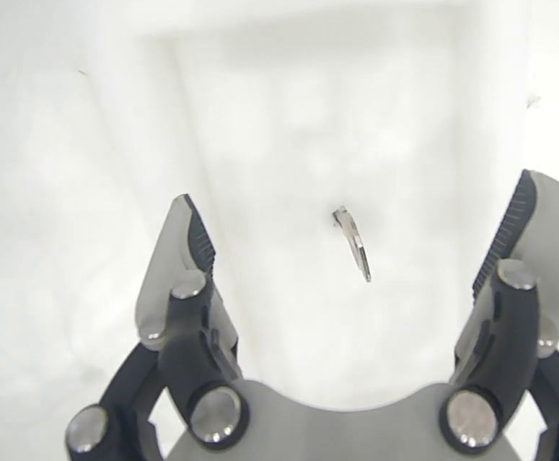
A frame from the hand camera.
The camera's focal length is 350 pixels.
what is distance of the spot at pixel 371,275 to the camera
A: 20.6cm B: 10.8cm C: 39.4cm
A
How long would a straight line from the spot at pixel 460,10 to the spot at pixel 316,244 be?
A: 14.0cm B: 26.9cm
A
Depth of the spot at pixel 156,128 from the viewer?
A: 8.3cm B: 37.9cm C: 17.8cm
C
